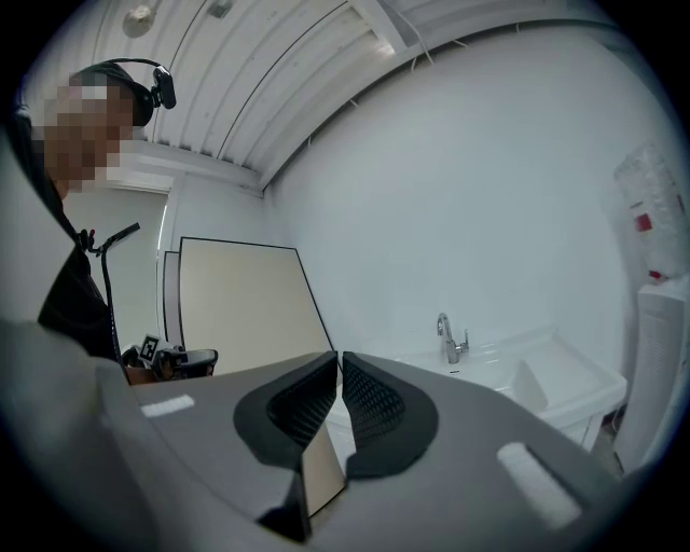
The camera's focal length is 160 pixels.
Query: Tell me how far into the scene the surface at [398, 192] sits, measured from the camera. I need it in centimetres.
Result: The surface at [398, 192] has a depth from the camera of 88.5 centimetres.
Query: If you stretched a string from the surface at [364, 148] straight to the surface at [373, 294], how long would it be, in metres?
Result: The real-world distance between the surface at [364, 148] and the surface at [373, 294] is approximately 1.054 metres.
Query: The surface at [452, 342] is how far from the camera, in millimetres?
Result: The surface at [452, 342] sits 658 millimetres from the camera.
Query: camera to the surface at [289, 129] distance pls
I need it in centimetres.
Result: The estimated depth of the surface at [289, 129] from the camera is 128.6 centimetres.
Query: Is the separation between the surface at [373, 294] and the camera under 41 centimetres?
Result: no
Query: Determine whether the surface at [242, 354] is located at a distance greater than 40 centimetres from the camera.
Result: yes
